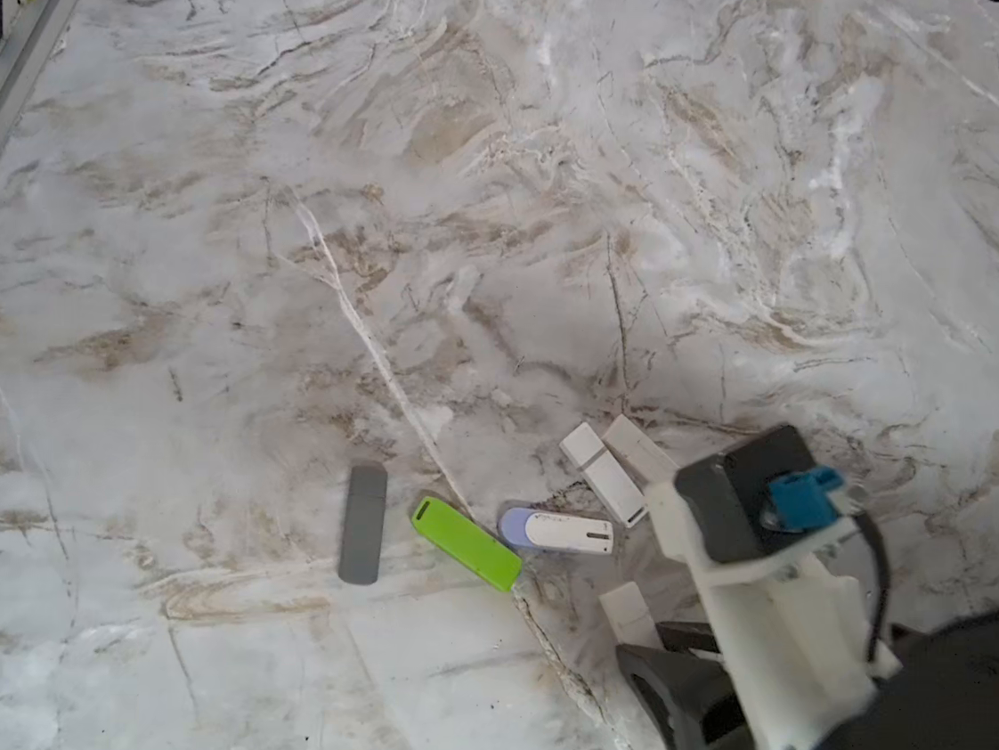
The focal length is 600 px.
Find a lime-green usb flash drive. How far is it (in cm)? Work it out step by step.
Pixel: (444, 526)
Opposite edges: (417, 507), (517, 578)
Apparent size = sqrt((517 - 417)**2 + (578 - 507)**2) = 123 px
Real size ~ 5.8 cm
Distance from the camera = focal length * real size / apparent size = 600 * 5.8 / 123 = 28.3 cm
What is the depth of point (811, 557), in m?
0.184
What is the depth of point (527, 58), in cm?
36.6
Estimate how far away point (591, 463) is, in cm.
31.1
